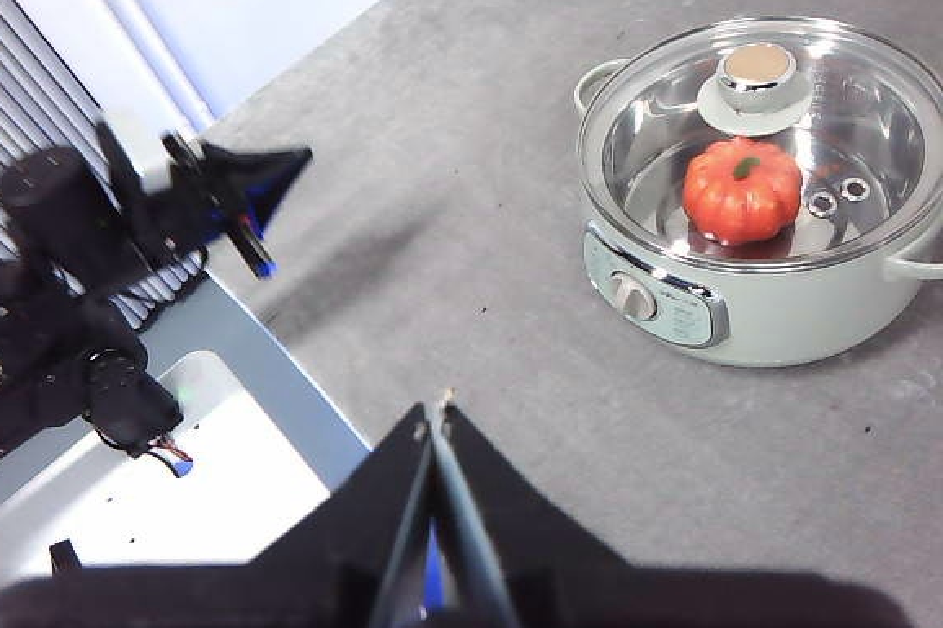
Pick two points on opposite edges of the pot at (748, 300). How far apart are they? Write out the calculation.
True size ≈ 25.5 cm
Edge pixels: (757, 18), (757, 367)
Size in the image = 367 − 18 = 349 px
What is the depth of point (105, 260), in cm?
47.2
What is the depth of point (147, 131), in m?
0.461
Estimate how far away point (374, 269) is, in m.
0.704
